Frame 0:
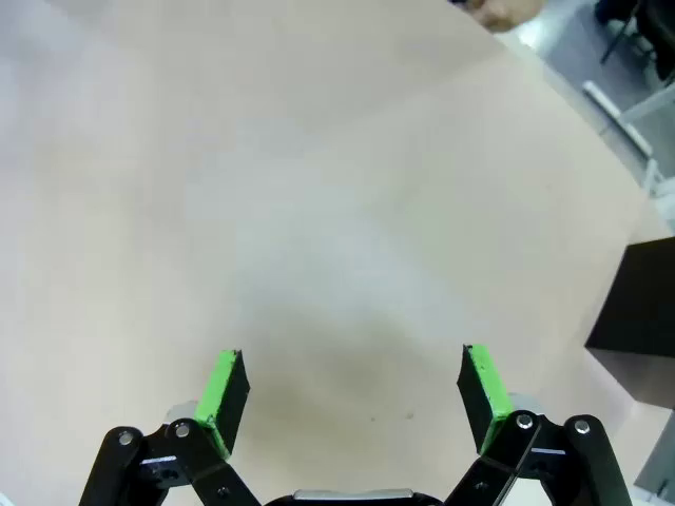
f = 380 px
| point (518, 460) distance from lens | 0.08 metres |
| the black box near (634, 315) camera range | 0.24 metres |
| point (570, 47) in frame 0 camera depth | 1.41 metres |
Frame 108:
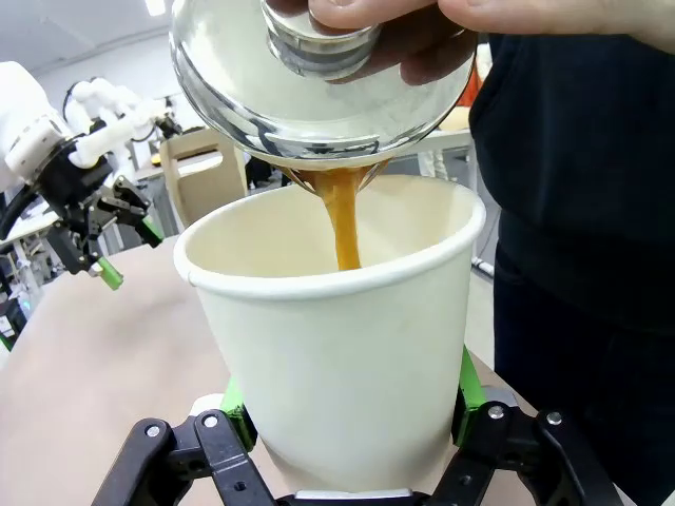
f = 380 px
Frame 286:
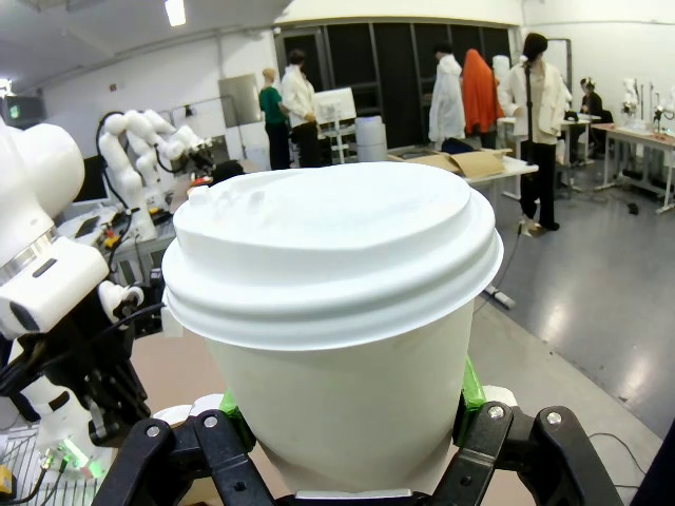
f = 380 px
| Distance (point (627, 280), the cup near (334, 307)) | 3.04 metres |
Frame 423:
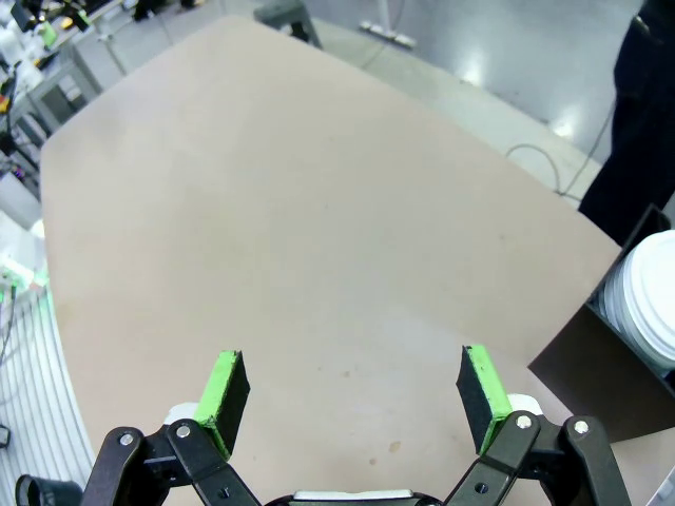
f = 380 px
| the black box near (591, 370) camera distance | 0.22 metres |
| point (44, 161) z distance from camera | 0.68 metres |
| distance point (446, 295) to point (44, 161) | 0.88 metres |
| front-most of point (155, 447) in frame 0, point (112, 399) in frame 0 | point (155, 447) in frame 0 |
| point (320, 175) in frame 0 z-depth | 0.26 metres |
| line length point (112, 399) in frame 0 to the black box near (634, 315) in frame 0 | 0.40 metres |
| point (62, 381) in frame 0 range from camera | 0.22 metres |
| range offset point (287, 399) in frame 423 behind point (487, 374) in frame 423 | 0.23 metres |
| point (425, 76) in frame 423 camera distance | 1.92 metres |
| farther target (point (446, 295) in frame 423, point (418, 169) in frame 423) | point (418, 169) in frame 423 |
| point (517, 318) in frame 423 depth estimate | 0.33 metres |
